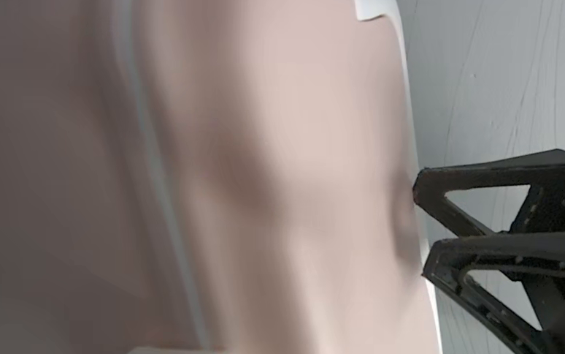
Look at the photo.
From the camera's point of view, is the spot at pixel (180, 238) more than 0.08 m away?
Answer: Yes
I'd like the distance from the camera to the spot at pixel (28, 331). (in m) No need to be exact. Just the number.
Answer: 0.15
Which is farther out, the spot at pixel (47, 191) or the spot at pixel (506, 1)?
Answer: spot at pixel (506, 1)
